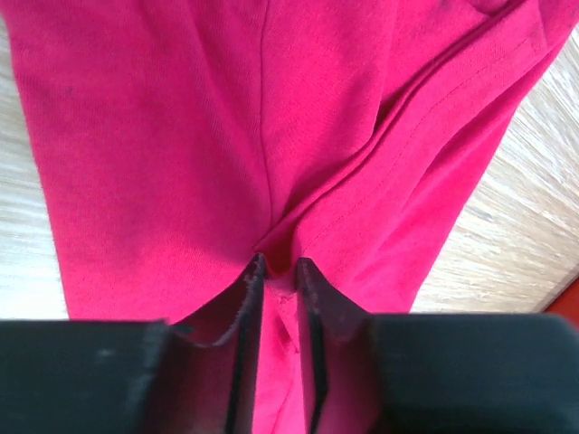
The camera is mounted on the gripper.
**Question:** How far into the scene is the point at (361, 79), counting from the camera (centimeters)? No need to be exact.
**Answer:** around 13 cm

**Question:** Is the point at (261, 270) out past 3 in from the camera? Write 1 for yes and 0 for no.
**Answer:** 1

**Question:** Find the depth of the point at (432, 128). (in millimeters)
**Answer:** around 159 mm

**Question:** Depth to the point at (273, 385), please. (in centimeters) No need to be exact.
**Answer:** around 23 cm

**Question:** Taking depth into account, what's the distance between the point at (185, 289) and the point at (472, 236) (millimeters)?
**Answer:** around 209 mm

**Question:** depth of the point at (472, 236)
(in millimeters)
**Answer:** around 261 mm

